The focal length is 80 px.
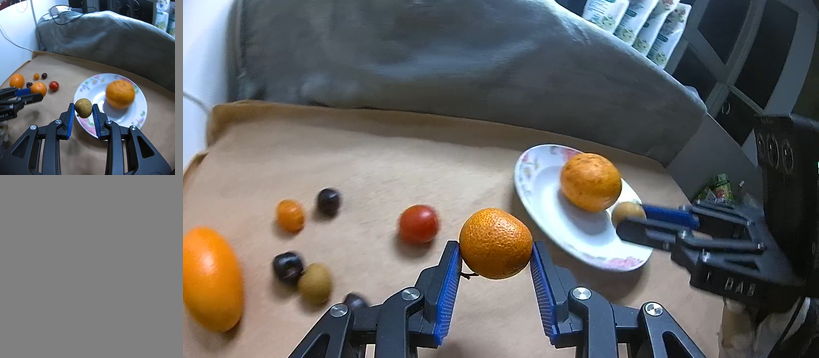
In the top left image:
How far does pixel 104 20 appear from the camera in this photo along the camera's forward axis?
0.17 metres

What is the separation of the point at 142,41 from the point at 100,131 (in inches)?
9.04

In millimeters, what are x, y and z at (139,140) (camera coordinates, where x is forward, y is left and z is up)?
(53, -49, -50)

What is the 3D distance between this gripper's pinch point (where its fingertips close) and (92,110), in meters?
0.02

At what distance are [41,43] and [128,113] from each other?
51.8 cm

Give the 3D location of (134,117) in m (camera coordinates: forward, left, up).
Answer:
(0.163, -0.110, -0.071)

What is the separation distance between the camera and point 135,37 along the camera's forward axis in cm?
16.4

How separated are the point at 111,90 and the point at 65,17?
29.3cm

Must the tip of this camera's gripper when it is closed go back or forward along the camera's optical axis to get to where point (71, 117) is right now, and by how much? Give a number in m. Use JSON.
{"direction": "back", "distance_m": 0.037}

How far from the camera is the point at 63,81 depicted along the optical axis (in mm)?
268

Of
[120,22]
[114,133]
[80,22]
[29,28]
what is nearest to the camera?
[114,133]

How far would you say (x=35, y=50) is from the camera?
395 mm

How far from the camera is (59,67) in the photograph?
31.6 centimetres

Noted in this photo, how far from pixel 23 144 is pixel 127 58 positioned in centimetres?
28.4

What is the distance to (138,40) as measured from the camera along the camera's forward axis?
6.53 inches

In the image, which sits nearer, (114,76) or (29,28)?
(114,76)

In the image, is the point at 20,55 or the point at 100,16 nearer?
the point at 100,16

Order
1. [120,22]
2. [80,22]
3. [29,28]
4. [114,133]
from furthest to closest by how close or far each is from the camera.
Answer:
[29,28] > [80,22] > [120,22] > [114,133]

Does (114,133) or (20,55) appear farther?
(20,55)

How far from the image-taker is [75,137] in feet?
0.52

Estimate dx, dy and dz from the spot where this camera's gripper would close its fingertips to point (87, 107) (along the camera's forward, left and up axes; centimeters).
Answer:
(-1.8, -0.6, 0.5)

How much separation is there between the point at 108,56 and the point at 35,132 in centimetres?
25.7

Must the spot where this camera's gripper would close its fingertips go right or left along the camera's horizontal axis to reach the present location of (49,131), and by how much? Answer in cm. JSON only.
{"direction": "left", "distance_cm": 2.7}

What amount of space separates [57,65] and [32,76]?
0.397ft

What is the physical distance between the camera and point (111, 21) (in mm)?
166

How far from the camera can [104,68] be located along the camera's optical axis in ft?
0.91

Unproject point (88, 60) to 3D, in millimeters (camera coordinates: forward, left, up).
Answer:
(297, -5, 102)
